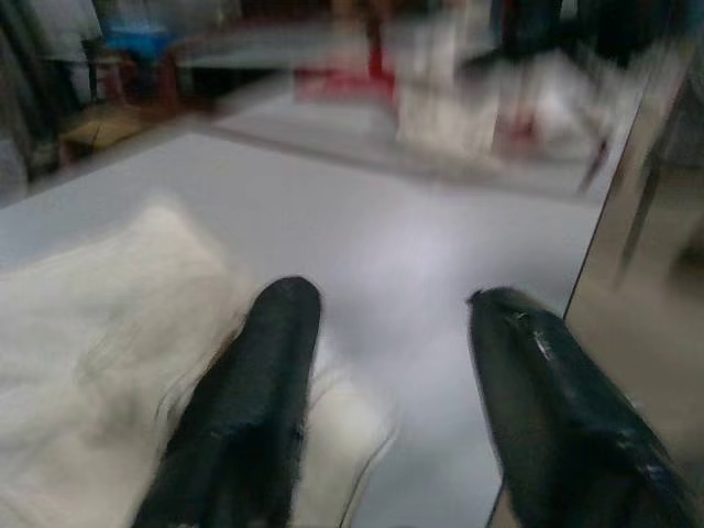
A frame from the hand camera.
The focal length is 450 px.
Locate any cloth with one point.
(98, 363)

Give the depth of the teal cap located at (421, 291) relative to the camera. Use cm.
I can't see the teal cap here.

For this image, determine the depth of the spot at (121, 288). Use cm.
It's 37.8 cm away.

